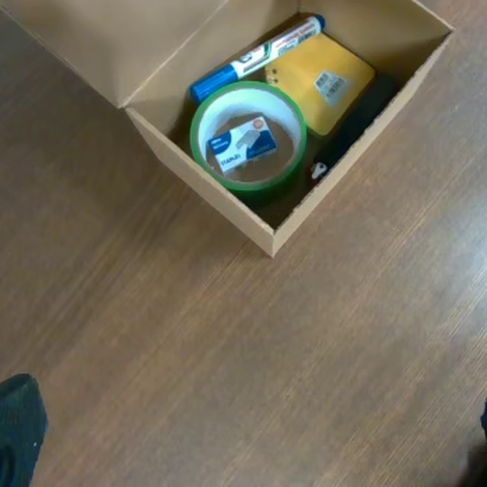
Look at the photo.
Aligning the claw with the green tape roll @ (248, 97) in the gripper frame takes 17 mm left and 12 mm up.
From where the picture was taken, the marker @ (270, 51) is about 374 mm away.
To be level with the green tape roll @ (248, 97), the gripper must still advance 307 mm.
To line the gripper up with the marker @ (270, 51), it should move 1 mm right and 45 mm up.
